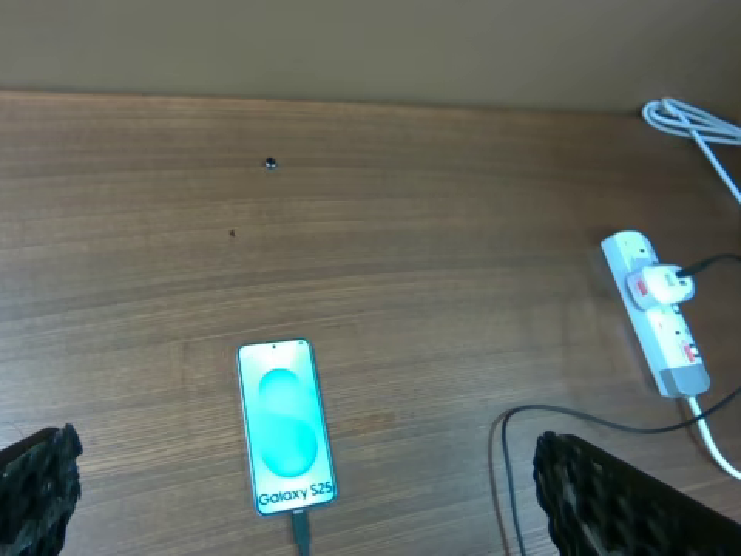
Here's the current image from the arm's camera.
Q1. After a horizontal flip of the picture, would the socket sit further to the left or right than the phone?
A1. left

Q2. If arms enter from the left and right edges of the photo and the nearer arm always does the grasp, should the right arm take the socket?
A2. yes

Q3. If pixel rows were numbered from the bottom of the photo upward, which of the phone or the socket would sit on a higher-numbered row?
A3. the socket

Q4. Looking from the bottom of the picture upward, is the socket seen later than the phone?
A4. yes

